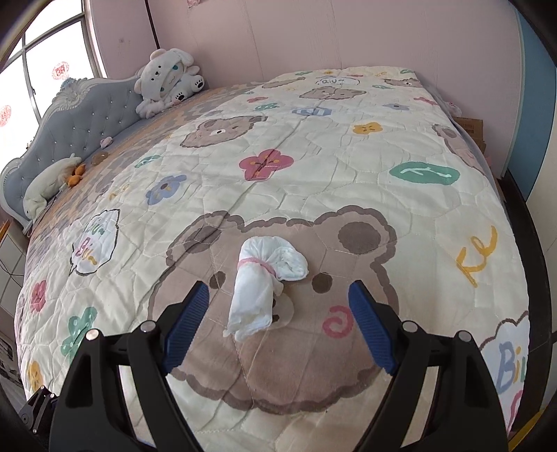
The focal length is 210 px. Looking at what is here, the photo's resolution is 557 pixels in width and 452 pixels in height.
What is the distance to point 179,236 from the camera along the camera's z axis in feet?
0.756

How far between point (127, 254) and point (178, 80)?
189.5 centimetres

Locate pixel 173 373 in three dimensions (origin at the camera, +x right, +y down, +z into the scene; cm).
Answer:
(-8.3, 11.6, 12.2)

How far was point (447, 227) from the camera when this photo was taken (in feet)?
0.546

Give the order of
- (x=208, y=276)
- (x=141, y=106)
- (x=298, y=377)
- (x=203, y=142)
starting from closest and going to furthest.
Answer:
1. (x=298, y=377)
2. (x=208, y=276)
3. (x=203, y=142)
4. (x=141, y=106)

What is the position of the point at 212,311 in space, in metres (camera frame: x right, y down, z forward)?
(-0.055, 0.070, 0.158)

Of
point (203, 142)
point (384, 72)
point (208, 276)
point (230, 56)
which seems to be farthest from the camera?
point (230, 56)

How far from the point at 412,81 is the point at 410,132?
2.470ft

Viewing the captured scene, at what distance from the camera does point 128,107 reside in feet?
4.369

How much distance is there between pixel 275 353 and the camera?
12.8 cm

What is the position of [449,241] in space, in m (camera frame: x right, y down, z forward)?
(0.162, 0.015, 0.156)

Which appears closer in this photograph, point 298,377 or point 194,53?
point 298,377

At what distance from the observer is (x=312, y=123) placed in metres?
0.411

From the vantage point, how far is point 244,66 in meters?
1.308

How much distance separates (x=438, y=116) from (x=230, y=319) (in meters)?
0.591

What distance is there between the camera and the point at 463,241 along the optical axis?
0.151m

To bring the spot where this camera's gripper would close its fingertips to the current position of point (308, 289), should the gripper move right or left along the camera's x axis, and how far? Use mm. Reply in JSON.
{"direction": "right", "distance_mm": 20}

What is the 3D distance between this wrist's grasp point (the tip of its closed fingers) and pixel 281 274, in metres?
0.021

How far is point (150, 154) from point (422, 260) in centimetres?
66.5

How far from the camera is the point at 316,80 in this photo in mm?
856

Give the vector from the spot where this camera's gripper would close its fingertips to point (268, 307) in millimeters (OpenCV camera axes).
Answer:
(-7, 9, -17)

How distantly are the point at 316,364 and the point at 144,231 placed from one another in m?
0.267

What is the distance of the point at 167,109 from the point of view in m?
1.378

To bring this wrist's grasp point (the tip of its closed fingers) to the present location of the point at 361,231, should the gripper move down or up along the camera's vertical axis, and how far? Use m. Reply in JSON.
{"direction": "up", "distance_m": 0.032}

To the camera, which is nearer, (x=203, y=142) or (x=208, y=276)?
(x=208, y=276)

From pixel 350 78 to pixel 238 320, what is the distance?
1110 mm

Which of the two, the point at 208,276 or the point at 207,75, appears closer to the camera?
the point at 208,276
